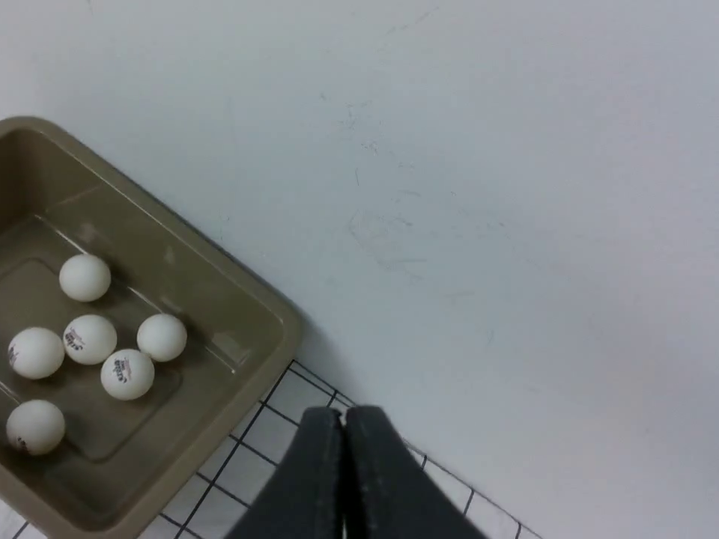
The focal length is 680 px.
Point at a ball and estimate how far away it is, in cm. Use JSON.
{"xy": [85, 272], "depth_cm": 55.3}
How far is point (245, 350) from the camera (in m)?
0.574
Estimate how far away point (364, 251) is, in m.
0.442
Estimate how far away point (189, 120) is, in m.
0.446
